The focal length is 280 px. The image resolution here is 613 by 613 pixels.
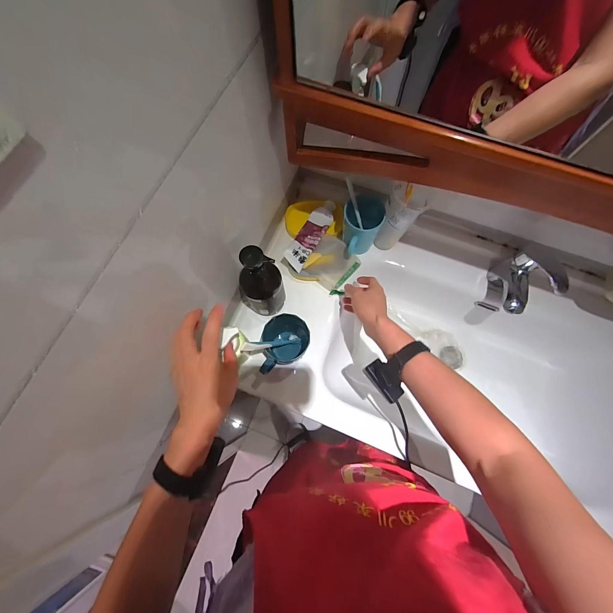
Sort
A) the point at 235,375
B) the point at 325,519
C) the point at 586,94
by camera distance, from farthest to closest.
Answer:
the point at 586,94
the point at 235,375
the point at 325,519

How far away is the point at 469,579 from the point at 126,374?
0.58m

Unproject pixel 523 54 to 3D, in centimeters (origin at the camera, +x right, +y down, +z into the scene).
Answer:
(41.2, -47.8, 54.0)

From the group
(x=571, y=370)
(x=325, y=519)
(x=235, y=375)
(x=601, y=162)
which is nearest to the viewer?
(x=325, y=519)

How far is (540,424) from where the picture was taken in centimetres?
67.0

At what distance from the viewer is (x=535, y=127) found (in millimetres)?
501

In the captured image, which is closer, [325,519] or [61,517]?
[325,519]

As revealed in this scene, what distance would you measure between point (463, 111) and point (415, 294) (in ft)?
1.49

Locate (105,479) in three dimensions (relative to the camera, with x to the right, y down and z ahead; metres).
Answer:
(-0.365, 0.314, 0.518)

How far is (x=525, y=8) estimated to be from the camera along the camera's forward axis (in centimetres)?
51.9

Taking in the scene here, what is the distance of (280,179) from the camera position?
0.57m

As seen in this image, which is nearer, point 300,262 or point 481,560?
point 481,560

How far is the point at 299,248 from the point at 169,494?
470 mm

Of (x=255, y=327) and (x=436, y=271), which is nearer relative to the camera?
(x=255, y=327)

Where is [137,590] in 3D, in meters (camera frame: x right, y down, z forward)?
(-0.175, 0.294, 0.295)

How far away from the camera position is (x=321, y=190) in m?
0.69

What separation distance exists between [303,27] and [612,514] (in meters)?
1.11

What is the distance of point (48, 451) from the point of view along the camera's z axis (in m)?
0.42

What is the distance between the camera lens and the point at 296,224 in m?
0.66

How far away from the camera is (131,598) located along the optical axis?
289mm

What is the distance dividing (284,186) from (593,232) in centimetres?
63.1

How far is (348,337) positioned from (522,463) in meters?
0.46

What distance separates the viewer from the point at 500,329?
706mm
